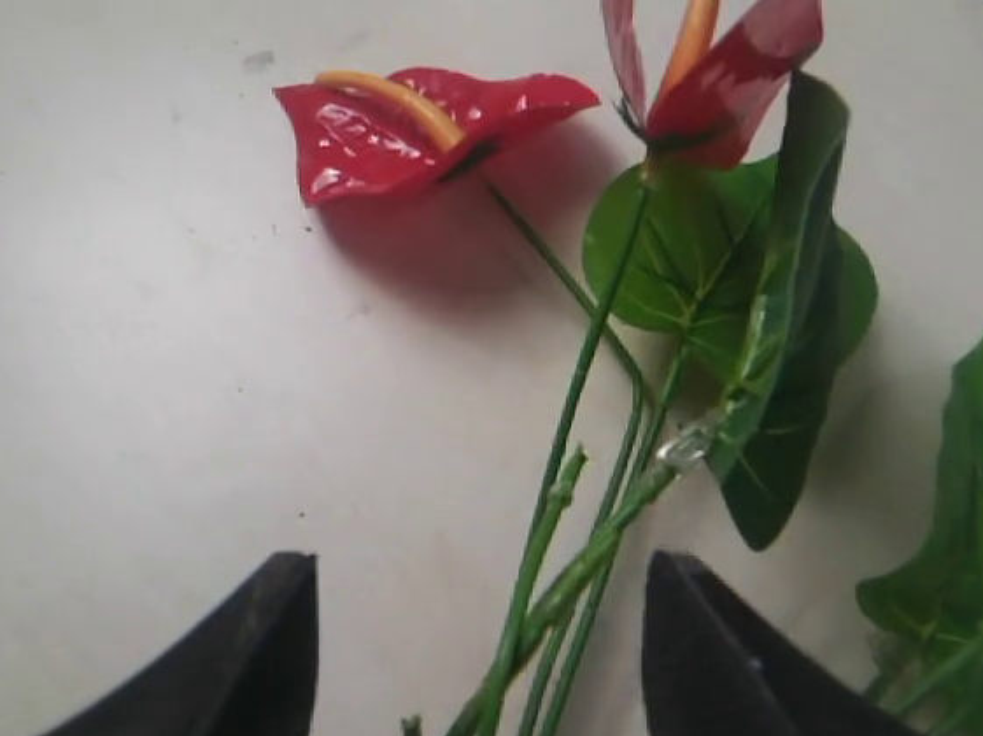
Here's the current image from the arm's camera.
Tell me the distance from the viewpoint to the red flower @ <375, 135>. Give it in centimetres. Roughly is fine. 24
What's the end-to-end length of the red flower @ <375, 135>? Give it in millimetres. 86
